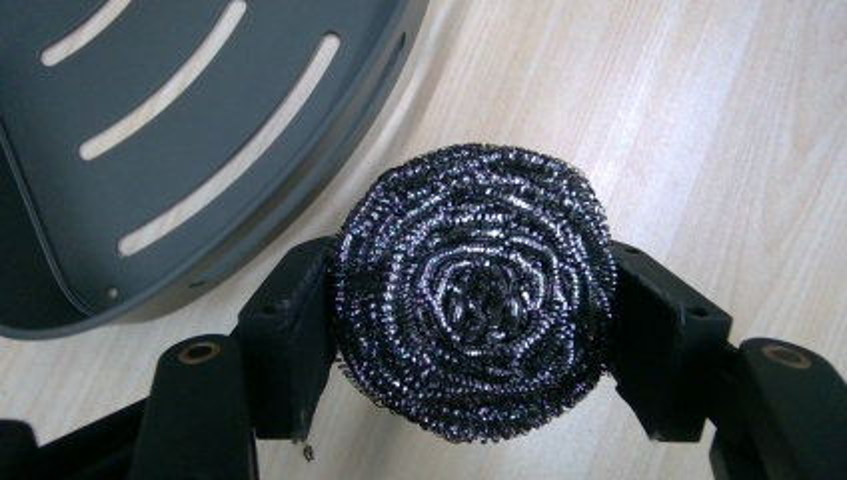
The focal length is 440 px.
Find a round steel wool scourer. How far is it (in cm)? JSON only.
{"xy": [472, 263], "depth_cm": 8.1}
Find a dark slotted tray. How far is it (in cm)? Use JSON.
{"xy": [78, 201], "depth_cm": 16.5}
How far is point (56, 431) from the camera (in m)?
0.159
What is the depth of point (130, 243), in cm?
16.5
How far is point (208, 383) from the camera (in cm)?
6.0
